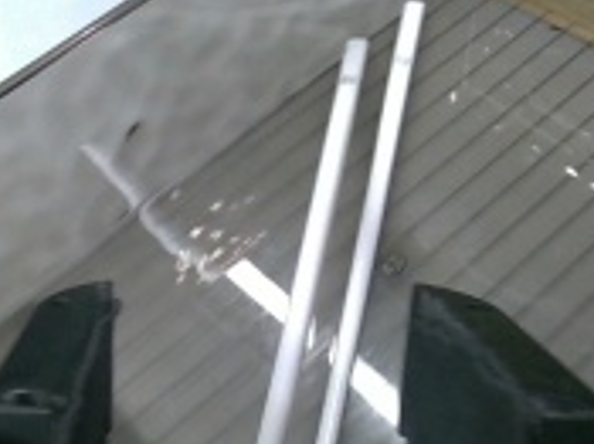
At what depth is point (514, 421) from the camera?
0.243ft

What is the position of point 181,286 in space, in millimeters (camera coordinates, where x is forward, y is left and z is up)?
(233, 37, -21)

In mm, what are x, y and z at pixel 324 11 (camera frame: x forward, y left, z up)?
(262, -8, 71)

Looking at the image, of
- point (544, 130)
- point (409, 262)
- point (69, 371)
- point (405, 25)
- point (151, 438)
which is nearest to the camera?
point (69, 371)

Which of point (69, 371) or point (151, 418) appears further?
point (151, 418)

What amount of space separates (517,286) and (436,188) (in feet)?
0.137

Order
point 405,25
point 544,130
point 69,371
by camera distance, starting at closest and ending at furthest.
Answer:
point 69,371
point 544,130
point 405,25

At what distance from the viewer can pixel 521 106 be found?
0.875 feet

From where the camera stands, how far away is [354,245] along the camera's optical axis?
0.238 meters

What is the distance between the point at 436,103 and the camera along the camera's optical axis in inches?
10.60

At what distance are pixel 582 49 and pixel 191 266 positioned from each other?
15.7cm

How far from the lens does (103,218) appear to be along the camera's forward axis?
0.238m

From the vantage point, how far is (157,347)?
22.2cm

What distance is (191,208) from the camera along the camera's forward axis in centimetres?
24.9

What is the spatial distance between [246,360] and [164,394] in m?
0.026

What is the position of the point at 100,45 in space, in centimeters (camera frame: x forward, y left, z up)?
(19.8, 5.4, 4.8)

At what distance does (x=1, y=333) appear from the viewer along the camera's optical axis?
0.226 metres

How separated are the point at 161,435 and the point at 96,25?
116 mm

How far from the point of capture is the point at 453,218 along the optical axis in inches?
9.55

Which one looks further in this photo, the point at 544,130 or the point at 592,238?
the point at 544,130

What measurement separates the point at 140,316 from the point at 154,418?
3.4 cm

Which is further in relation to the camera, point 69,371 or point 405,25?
point 405,25
